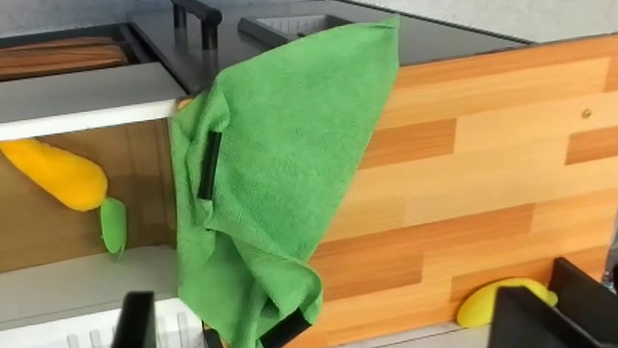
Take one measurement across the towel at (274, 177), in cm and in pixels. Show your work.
True size ≈ 14.1 cm
Edges: (170, 144), (342, 200)
Size in the image = √((342 - 170)² + (200 - 144)²) = 181 px
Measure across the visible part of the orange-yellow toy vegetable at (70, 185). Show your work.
True size ≈ 4.4 cm
Edges: (57, 200), (93, 161)
Size in the image = √((93 - 57)² + (200 - 161)²) = 53 px
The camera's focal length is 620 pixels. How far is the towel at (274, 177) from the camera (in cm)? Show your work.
Distance from the camera = focal length · true size / size in the image = 620 · 14.1 / 181 = 48.3 cm
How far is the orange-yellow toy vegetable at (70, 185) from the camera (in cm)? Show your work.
Distance from the camera = focal length · true size / size in the image = 620 · 4.4 / 53 = 51.5 cm
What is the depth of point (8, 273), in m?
0.585
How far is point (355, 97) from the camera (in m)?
0.458
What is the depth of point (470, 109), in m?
0.496
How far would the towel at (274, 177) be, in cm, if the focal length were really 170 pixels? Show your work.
Distance from the camera = focal length · true size / size in the image = 170 · 14.1 / 181 = 13.2 cm
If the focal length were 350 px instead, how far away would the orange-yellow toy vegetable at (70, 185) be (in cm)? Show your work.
Distance from the camera = focal length · true size / size in the image = 350 · 4.4 / 53 = 29.1 cm
